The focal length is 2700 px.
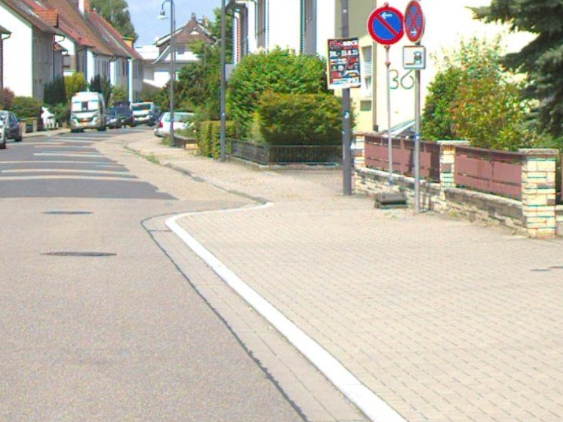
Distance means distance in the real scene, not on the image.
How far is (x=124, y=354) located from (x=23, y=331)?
174 cm

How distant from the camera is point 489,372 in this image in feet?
51.0

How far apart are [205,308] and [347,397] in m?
6.21

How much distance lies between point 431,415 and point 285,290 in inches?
374

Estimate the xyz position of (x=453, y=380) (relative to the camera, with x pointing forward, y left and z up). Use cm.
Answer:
(1517, -96, -94)

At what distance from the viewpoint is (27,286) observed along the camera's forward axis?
23.4 meters

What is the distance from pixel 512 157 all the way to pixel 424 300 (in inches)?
505

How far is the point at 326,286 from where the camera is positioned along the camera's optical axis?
2341 centimetres

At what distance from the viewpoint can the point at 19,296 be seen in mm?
21873

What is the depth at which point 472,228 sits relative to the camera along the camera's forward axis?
3298 centimetres

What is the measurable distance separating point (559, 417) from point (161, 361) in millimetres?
3919

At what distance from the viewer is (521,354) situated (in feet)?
54.1

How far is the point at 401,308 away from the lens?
20.3 m

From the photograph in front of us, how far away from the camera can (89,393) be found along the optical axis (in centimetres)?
1478

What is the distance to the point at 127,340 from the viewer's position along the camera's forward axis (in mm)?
18068

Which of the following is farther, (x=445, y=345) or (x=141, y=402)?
(x=445, y=345)

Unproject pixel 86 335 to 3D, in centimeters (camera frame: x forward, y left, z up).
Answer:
(1835, 133, -85)

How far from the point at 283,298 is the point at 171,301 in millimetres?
934

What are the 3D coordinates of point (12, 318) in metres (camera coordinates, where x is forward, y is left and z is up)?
(19.60, 1.95, -0.78)
